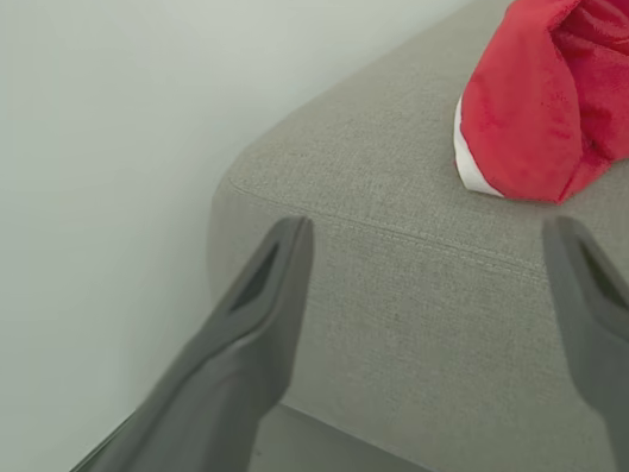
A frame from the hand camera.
What distance is there between point (x=108, y=164) and point (x=477, y=332)? (in millimetres) Roughly is fine.
=> 379mm
What's the difference between how far point (x=328, y=105) is and how far point (x=477, y=332) is from the camera? (in millimetres) Roughly is fine.
=> 178mm
camera to point (x=523, y=125) distance pls
(in millimetres) Roughly is fine.
=> 352mm
